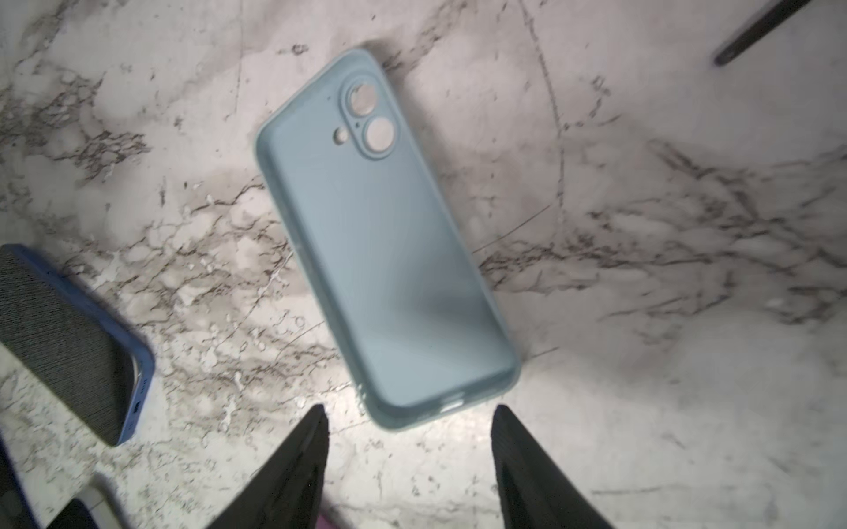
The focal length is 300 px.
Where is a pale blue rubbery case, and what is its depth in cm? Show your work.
Location: (395, 280)
Opposite edges: (306, 85), (454, 409)
Span in the image = √((454 - 306)² + (409 - 85)²) = 356 px
True span ≈ 15.8 cm
Depth = focal length · true span / span in the image = 300 · 15.8 / 356 = 13.3 cm
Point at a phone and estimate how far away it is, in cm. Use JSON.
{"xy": [72, 344], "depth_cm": 19.4}
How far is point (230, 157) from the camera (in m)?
0.160
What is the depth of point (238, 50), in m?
0.155
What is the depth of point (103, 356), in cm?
18.7
